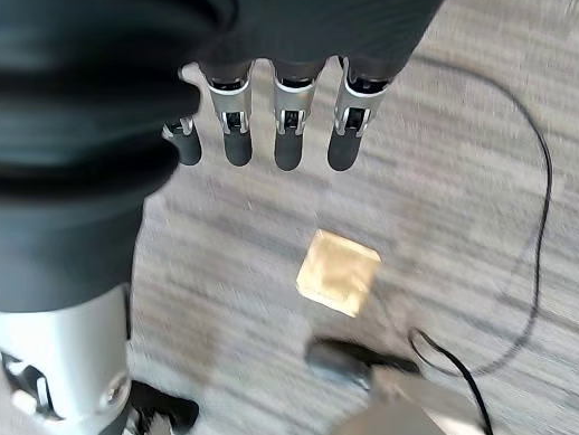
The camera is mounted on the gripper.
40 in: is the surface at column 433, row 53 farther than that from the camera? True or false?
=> False
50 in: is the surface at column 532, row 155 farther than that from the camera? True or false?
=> False
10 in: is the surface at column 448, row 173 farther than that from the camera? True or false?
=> True
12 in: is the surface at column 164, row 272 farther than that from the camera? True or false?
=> True
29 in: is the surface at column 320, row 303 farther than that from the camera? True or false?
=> False
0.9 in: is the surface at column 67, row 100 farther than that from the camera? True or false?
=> True
